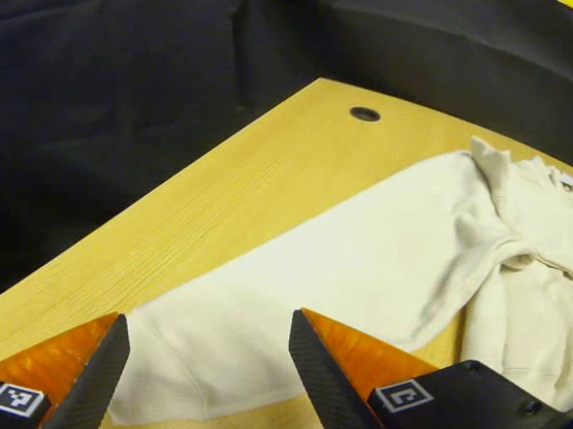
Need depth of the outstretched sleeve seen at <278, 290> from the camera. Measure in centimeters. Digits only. 27.1
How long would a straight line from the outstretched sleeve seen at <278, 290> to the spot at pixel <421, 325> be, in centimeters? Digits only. 12.9
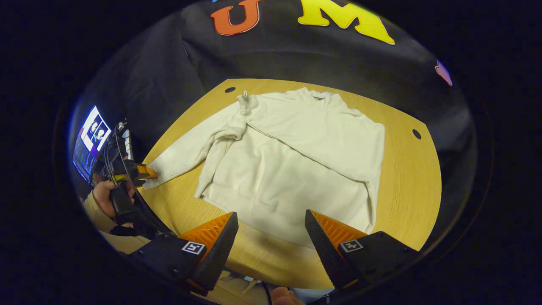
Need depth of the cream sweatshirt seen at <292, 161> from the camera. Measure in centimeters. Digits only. 30.1
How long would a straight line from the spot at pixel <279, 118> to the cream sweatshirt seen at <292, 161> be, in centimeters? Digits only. 16.5
